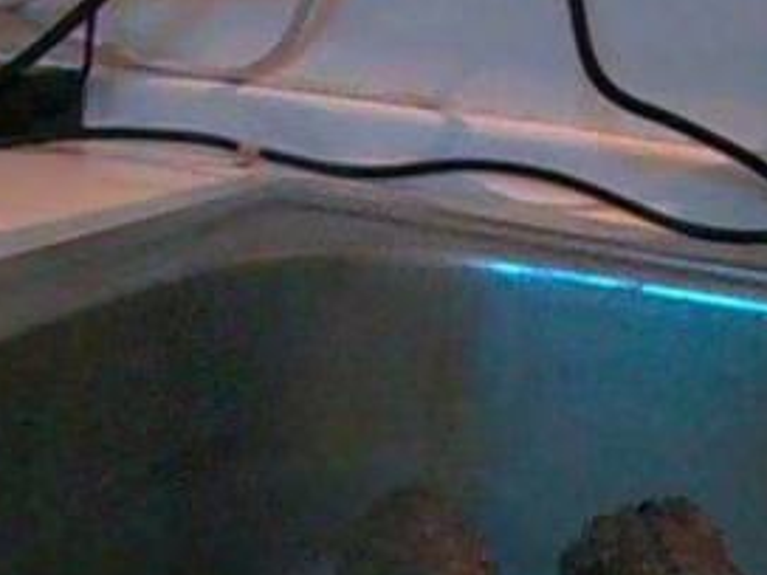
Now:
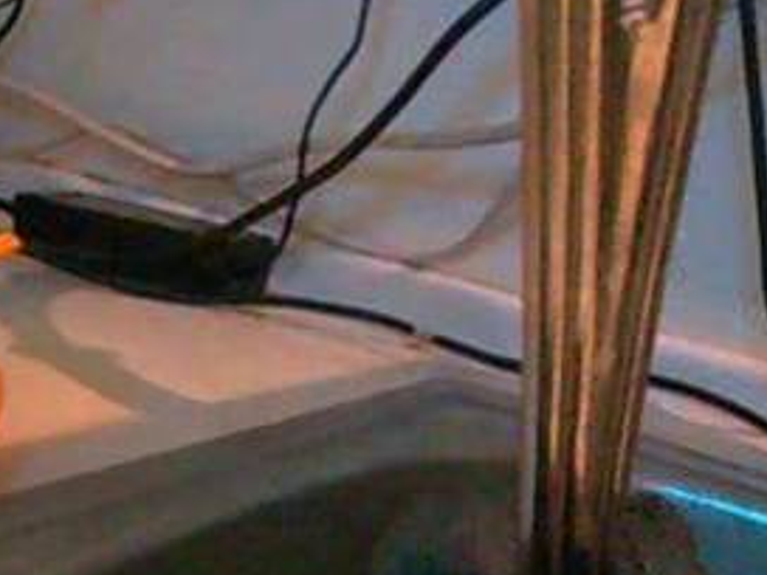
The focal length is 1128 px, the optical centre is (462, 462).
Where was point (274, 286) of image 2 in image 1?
[87, 119]
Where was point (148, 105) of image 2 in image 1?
out of view
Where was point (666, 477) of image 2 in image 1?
[500, 254]
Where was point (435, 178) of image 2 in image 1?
out of view
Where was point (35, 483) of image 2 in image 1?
out of view
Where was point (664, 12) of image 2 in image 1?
out of view
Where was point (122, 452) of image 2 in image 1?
out of view
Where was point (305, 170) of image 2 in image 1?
out of view
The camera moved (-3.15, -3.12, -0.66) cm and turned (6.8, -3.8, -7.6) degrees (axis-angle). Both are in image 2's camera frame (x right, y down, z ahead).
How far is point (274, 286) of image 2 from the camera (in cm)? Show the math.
Same point in image 1: (87, 119)
Lens distortion: small
With the camera's turn undone = (87, 119) rotated by (-6.8, 3.8, 7.6) degrees = (215, 226)
Parallax in y = 226 - 286 = -60 px
Pixels from centre = 226 - 462 = -236 px
Depth = (focal length * move down - pixels from centre * move ahead) / parallax = (1128 * (-3.12) - (-236) * (-0.66)) / (-60) = (-3519.36 - 155.76) / (-60) = -3675.12 / (-60) = 61.3 cm
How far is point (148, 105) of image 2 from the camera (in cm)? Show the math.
Same point in image 1: out of view, so can't triangulate
Depth by eye: about 62.9 cm
